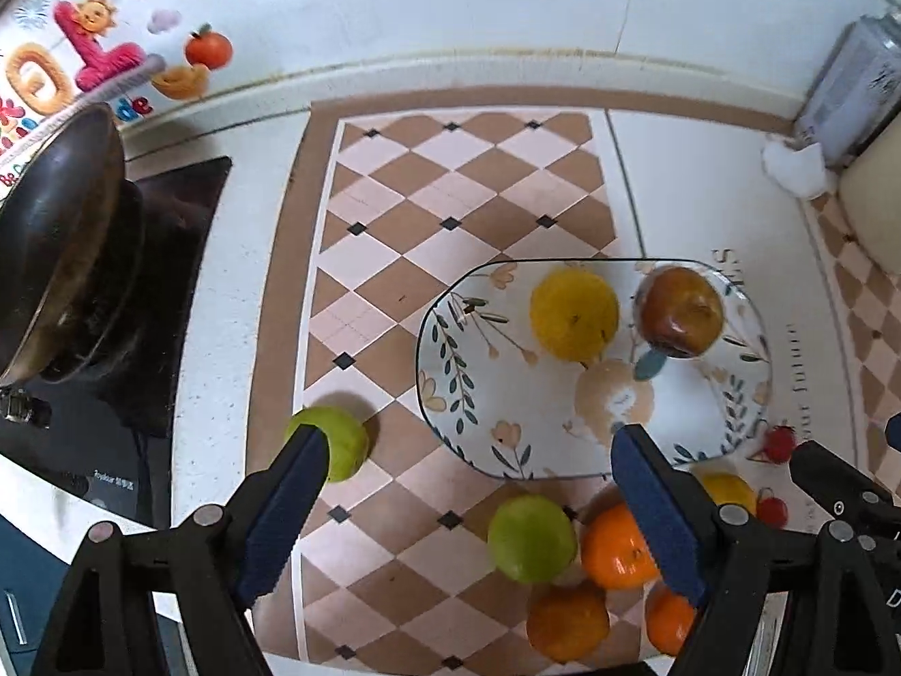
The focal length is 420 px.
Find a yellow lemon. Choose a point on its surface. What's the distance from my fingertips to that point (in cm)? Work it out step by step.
Where the fingertips would meet: at (466, 422), depth: about 13.1 cm
Yellow lemon: at (575, 306), depth: about 25.9 cm
Ahead = object depth - fingertip depth = 25.9 - 13.1 = 12.8 cm
Right of the fingertips: about 6.8 cm
Down from the fingertips: about -3.9 cm
Straight-line distance = sqrt(ahead^2 + right^2 + down^2) = sqrt(12.8^2 + 6.8^2 + (-3.9)^2) = 15.0 cm
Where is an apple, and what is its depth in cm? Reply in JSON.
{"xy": [677, 306], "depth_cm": 25.6}
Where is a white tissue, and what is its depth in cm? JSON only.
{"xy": [799, 174], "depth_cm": 35.4}
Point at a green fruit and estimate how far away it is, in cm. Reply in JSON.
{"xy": [530, 537], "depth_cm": 22.6}
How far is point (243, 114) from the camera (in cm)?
41.5
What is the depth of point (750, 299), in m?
0.321
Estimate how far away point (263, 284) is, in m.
0.347
